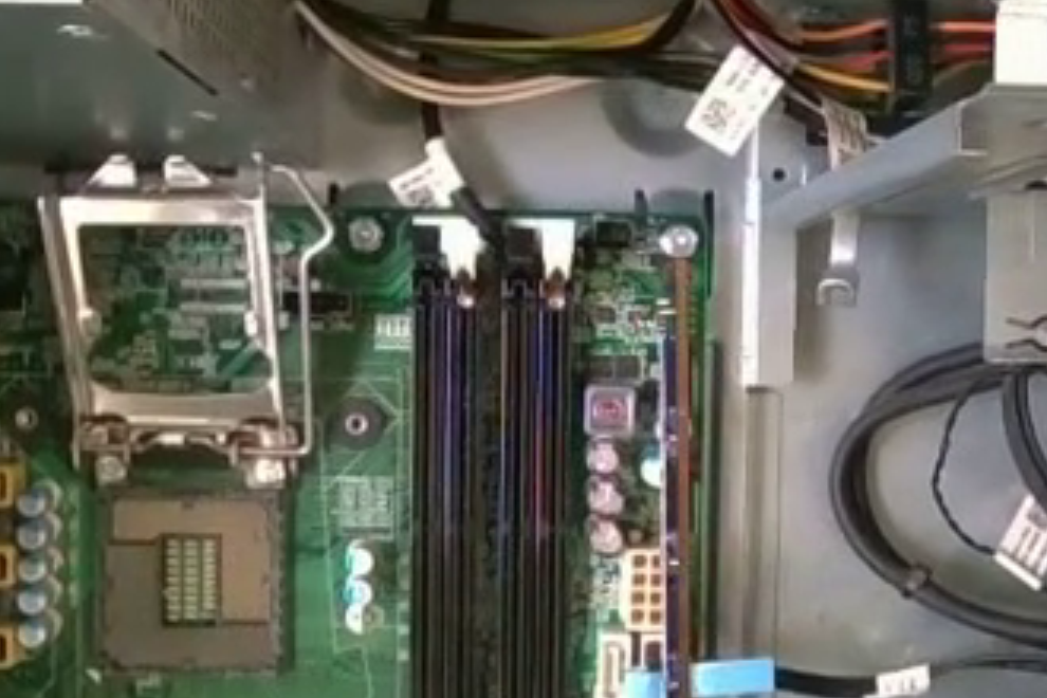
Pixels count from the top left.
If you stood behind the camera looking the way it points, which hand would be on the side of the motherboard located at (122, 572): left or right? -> Left
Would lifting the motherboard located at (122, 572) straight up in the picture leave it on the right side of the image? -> No
